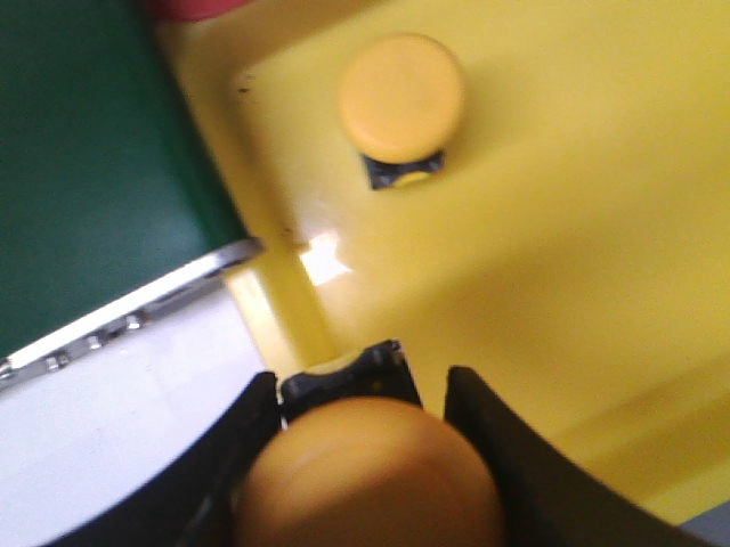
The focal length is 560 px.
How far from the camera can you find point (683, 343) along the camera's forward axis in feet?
0.77

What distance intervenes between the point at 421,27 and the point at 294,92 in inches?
2.35

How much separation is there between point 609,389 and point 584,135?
0.11m

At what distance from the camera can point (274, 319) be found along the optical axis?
21.3 cm

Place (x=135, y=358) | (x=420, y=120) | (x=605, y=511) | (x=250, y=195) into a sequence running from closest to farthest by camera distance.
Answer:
(x=605, y=511) < (x=420, y=120) < (x=250, y=195) < (x=135, y=358)

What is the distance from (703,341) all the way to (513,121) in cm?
12.0

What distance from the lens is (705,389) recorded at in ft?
0.77

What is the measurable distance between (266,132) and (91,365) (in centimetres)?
12.4

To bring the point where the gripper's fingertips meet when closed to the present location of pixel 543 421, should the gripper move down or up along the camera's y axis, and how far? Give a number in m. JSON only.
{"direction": "down", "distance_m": 0.035}

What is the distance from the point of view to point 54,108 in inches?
6.82

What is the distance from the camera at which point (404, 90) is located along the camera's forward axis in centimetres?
16.2

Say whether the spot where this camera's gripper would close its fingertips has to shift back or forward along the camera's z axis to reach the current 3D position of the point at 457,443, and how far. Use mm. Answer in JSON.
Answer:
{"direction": "back", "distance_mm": 35}

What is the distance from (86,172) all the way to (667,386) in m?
0.23

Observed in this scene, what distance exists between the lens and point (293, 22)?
22.8 centimetres

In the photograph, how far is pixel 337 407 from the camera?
86mm

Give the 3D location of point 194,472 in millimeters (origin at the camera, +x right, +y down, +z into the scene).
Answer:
(-23, 29, 77)

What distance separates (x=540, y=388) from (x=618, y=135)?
11.0cm

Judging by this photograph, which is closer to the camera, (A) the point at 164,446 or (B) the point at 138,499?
(B) the point at 138,499

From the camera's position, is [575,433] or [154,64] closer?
[154,64]

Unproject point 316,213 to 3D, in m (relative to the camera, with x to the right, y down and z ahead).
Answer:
(-0.019, -0.020, 0.238)

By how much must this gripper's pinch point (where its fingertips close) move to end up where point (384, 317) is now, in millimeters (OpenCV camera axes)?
(7, -8, 121)

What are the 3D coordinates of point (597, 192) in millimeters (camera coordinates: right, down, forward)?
(98, -28, 235)

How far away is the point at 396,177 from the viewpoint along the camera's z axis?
200mm

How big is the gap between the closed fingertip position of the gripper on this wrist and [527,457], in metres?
0.04

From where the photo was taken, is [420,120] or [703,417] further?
[703,417]

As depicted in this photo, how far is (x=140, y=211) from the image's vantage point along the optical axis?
17.2cm

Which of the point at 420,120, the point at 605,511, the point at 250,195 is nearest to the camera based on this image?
the point at 605,511
